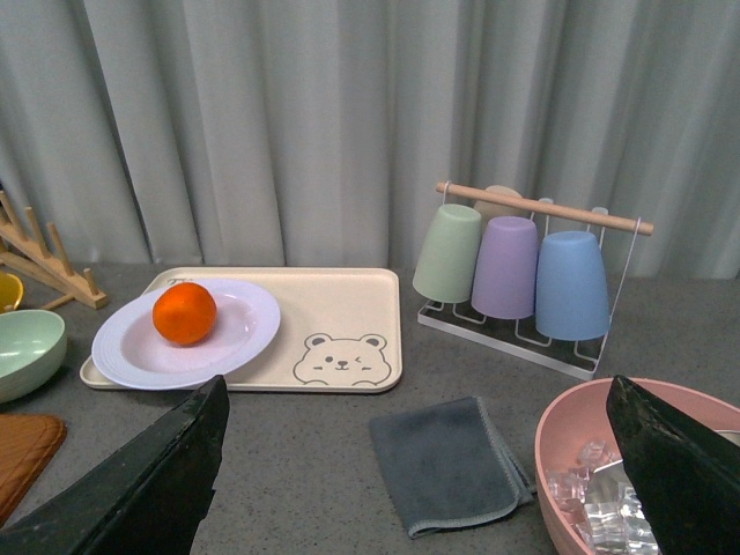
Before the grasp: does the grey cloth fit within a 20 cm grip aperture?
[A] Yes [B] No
[A]
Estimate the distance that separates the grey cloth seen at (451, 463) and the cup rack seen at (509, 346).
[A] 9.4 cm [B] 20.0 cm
[B]
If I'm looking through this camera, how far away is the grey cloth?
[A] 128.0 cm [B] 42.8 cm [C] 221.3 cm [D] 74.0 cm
[B]
